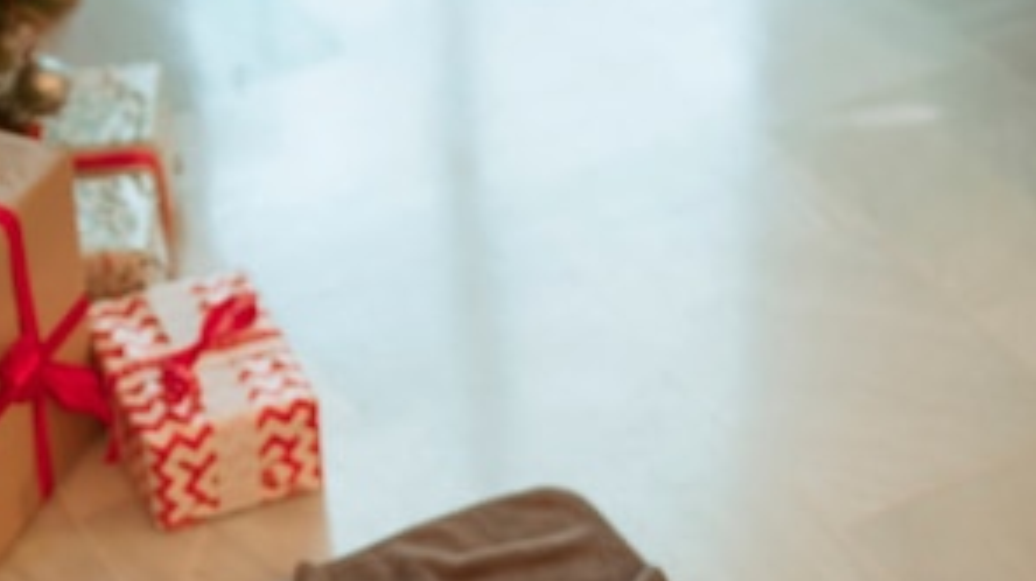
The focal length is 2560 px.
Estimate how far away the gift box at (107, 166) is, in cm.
306.2
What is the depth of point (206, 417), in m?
2.77
